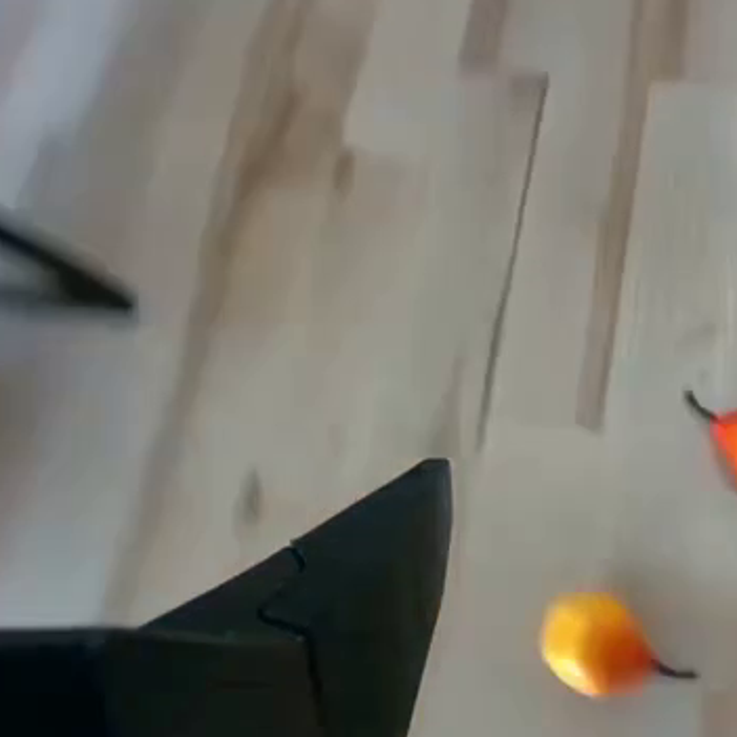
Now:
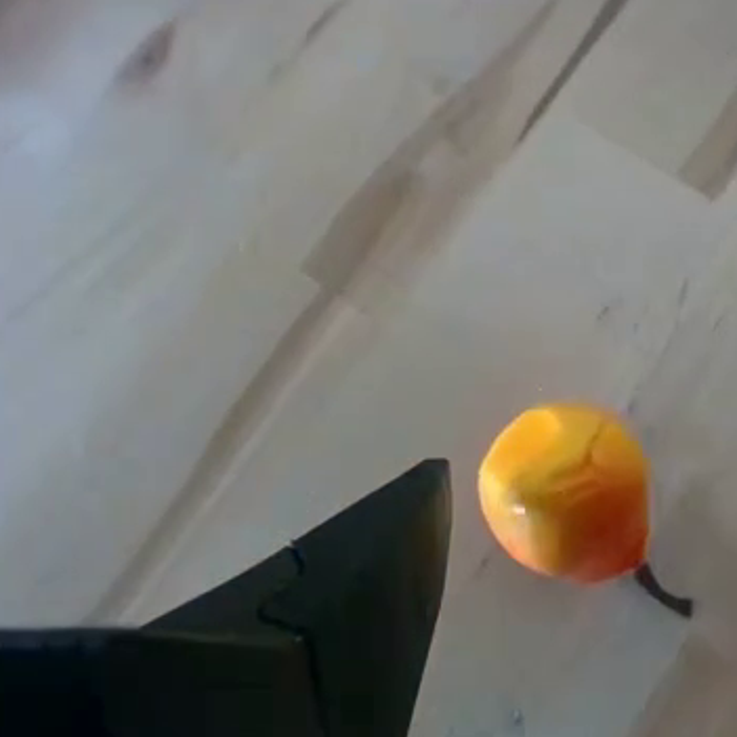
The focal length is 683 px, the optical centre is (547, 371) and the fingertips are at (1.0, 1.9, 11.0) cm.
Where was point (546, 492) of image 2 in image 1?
[583, 653]
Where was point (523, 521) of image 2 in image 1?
[577, 674]
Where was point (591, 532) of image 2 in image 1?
[616, 665]
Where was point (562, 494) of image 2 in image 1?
[590, 650]
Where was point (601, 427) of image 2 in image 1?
[594, 604]
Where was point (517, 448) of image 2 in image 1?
[555, 636]
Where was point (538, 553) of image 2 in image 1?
[592, 687]
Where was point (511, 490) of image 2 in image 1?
[564, 659]
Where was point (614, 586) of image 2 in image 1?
[646, 682]
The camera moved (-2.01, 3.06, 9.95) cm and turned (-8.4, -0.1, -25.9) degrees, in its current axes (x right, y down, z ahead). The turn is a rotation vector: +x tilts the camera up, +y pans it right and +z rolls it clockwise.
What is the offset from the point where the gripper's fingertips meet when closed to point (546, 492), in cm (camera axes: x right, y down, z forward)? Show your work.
In image 1: (583, 653)
Lens distortion: small
Without the rotation = (583, 653) rotated by (8.4, 0.1, 25.9) degrees = (483, 533)
Shift in x = 483 - 546 = -63 px
Pixels from centre = 483 - 547 = -64 px
Depth = (focal length * move right - pixels from centre * move ahead) / shift = (683 * (-2.01) - (-64) * 9.95) / (-63) = (-1372.83 - (-636.8)) / (-63) = -736.03 / (-63) = 11.7 cm
Right of the camera = (x - centre x) * depth / focal length = (546 - 547) * 11.7 / 683 = 0.0 cm
Down from the camera = (y - centre y) * depth / focal length = (492 - 371) * 11.7 / 683 = 2.1 cm
From the fingertips = (right, down, depth) - fingertips = (0.0, 2.1, 11.7) - (1.0, 1.9, 11.0) = (-1.0, 0.2, 0.7) cm
Is that point where the fingertips would close? maybe
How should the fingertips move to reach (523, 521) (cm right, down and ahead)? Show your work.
In image 1: (577, 674)
Lens distortion: small
Without the rotation = (577, 674) rotated by (8.4, 0.1, 25.9) degrees = (470, 548)
Shift in x = 470 - 523 = -53 px
Pixels from centre = 470 - 547 = -77 px
Depth = (focal length * move right - pixels from centre * move ahead) / shift = (683 * (-2.01) - (-77) * 9.95) / (-53) = (-1372.83 - (-766.15)) / (-53) = -606.68 / (-53) = 11.4 cm
Right of the camera = (x - centre x) * depth / focal length = (523 - 547) * 11.4 / 683 = -0.4 cm
Down from the camera = (y - centre y) * depth / focal length = (521 - 371) * 11.4 / 683 = 2.5 cm
From the fingertips = (right, down, depth) - fingertips = (-0.4, 2.5, 11.4) - (1.0, 1.9, 11.0) = (-1.4, 0.6, 0.4) cm
Is that point where the fingertips would close? yes
